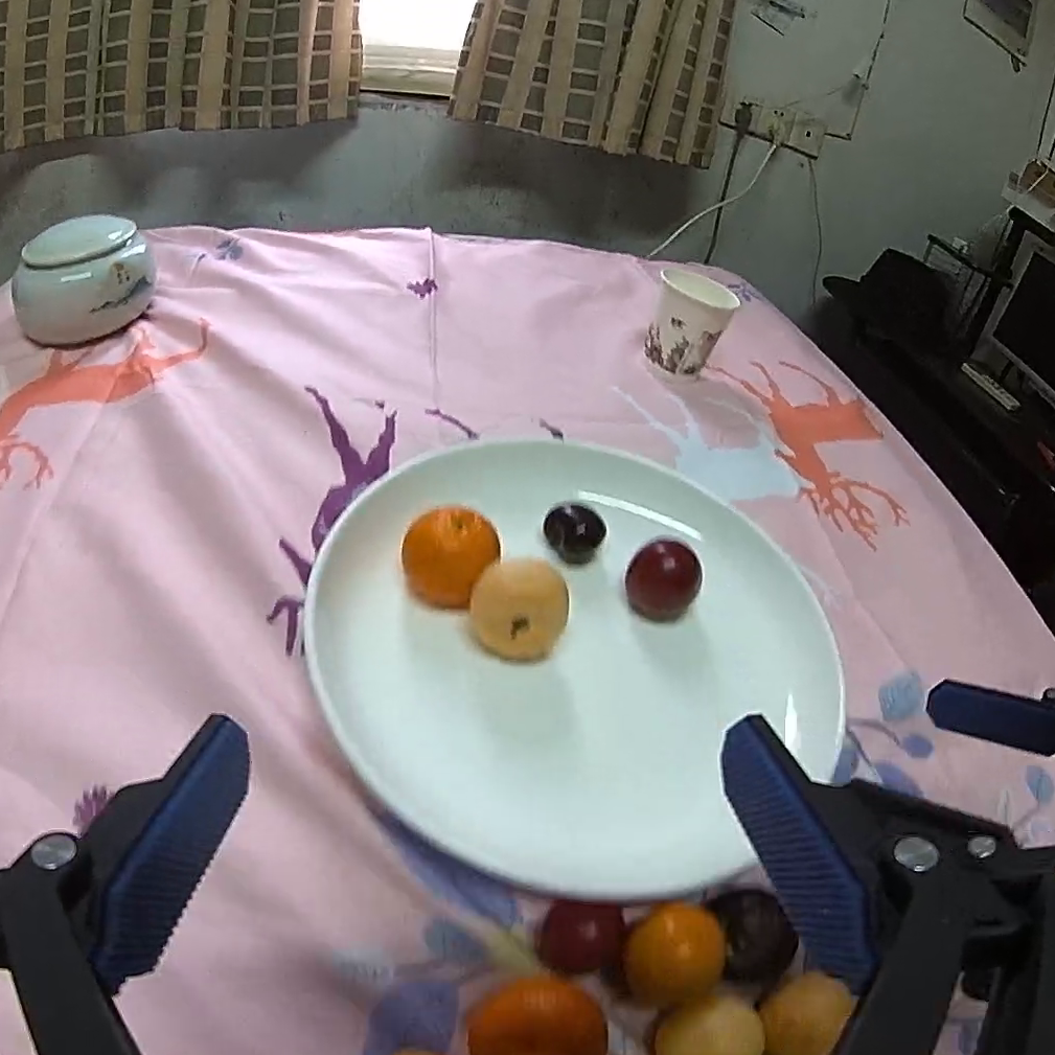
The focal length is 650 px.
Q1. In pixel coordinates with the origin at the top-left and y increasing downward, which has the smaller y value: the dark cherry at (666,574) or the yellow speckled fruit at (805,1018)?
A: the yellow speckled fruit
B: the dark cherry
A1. B

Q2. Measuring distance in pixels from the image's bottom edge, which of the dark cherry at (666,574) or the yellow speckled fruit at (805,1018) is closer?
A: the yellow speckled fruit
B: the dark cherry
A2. A

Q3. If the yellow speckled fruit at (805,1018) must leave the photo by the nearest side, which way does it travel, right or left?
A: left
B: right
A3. B

